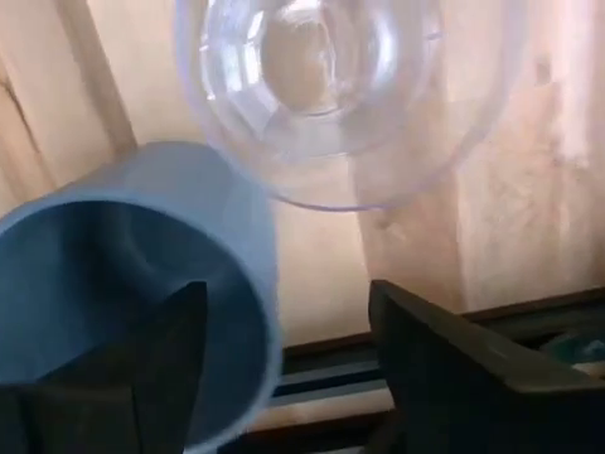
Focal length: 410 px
> Please estimate the fingertips' distance from the grey-blue mug @ (127, 284). (in cm) No need to be exact.
Roughly 10 cm
